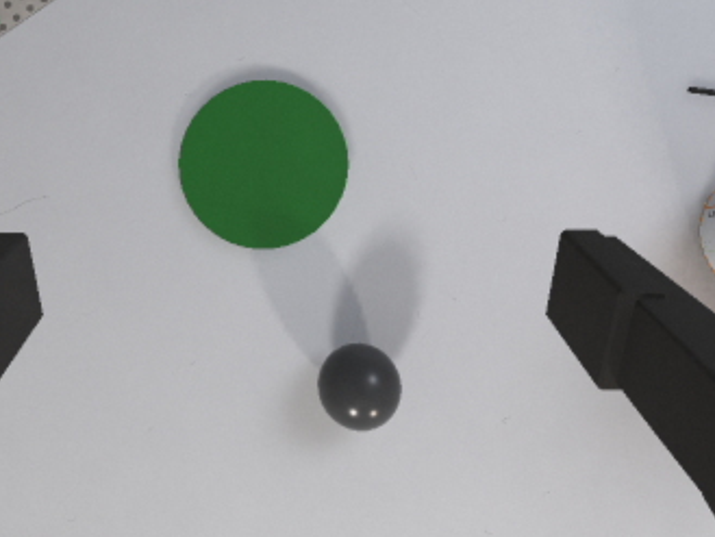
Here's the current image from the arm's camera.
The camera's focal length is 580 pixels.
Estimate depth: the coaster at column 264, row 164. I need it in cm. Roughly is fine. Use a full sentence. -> In this image, the depth of the coaster at column 264, row 164 is roughly 29 cm.
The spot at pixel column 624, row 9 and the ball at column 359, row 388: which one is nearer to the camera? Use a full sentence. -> Comparing the spot at pixel column 624, row 9 and the ball at column 359, row 388, the smaller distance from the camera belongs to the ball at column 359, row 388.
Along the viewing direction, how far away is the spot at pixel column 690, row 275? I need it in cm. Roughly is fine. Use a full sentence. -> In camera coordinates, the spot at pixel column 690, row 275 has a depth of 32 cm.
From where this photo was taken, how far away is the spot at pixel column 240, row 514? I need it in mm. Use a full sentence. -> In this image, the depth of the spot at pixel column 240, row 514 is roughly 310 mm.
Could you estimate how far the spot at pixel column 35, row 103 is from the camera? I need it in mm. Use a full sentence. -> The distance between the lens and the spot at pixel column 35, row 103 is 283 mm.
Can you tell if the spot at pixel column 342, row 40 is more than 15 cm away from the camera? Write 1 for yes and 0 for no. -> 1
